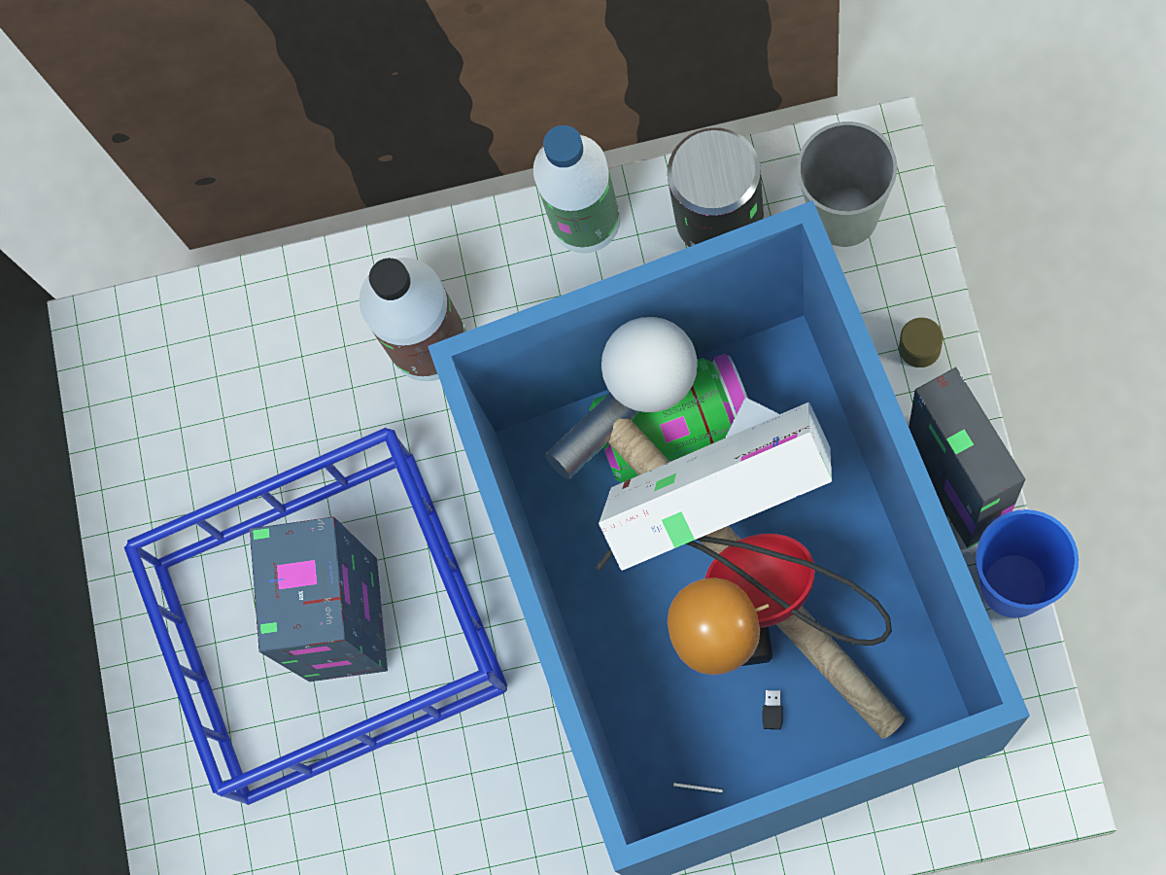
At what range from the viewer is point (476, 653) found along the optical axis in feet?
5.230

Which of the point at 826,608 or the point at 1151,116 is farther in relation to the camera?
the point at 1151,116

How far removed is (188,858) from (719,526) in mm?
537

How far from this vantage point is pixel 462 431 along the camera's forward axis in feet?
4.931

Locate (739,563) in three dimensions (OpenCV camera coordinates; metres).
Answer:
(0.120, 0.096, 1.595)

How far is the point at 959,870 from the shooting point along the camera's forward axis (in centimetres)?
222.9

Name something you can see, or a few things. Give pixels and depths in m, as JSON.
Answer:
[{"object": "cup", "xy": [847, 179], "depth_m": 1.735}, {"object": "cylinder", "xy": [920, 342], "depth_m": 1.679}]

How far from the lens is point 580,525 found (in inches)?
66.90

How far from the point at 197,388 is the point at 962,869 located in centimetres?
100.0

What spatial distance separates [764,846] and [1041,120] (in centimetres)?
113.3

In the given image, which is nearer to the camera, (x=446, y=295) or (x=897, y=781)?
(x=897, y=781)

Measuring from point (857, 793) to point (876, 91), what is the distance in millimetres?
1166

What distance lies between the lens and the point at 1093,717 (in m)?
2.254

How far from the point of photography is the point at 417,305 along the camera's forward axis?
1.617 metres

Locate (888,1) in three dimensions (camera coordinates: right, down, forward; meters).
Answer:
(0.365, -0.520, 2.491)

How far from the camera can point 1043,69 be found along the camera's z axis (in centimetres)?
244.8

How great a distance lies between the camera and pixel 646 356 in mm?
1529

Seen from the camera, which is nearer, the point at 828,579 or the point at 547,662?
the point at 547,662
